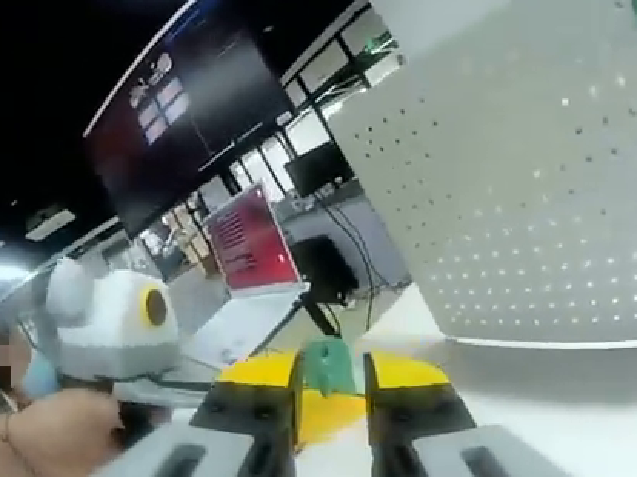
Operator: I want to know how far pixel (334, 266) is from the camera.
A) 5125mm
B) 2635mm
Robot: B
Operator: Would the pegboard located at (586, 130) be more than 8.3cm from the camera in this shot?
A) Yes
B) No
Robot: A
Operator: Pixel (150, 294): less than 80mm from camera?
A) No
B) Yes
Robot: A
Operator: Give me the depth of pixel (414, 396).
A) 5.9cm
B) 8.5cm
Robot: B
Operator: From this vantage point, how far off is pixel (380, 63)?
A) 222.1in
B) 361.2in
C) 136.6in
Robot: C
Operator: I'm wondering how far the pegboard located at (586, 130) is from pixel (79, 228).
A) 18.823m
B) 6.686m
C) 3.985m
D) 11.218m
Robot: B
